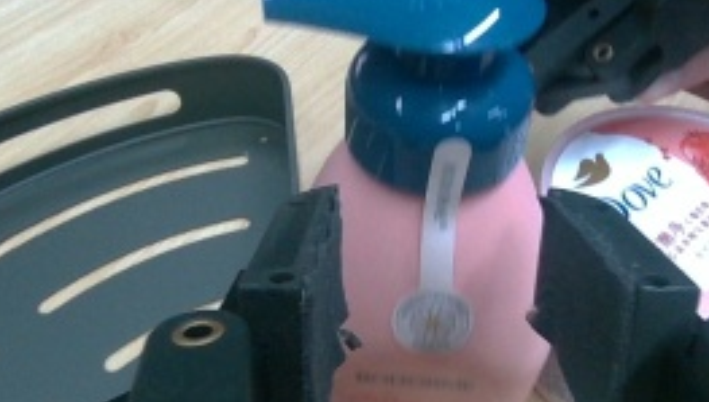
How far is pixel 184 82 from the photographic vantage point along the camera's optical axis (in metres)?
0.283

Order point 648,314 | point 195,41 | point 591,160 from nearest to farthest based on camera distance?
point 648,314 < point 591,160 < point 195,41

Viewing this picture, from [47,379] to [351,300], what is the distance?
13.7cm

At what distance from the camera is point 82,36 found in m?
0.363

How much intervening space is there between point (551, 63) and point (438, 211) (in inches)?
2.51

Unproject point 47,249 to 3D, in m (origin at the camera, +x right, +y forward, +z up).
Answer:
(-0.127, 0.249, -0.020)

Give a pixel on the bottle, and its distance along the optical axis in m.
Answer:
(424, 230), 0.132 m

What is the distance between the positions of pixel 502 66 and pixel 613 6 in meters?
0.056

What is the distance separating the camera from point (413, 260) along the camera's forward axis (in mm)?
136

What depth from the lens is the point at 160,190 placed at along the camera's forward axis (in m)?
0.271

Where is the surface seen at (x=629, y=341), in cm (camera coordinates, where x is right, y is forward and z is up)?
(3.5, 7.2, -1.8)

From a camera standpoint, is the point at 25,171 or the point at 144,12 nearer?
the point at 25,171

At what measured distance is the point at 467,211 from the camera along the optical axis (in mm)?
133

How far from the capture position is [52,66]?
34.3cm

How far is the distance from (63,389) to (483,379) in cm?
14.8

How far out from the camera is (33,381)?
21.0cm

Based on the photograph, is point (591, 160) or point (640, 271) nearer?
point (640, 271)

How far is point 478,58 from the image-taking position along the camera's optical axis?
4.59 inches
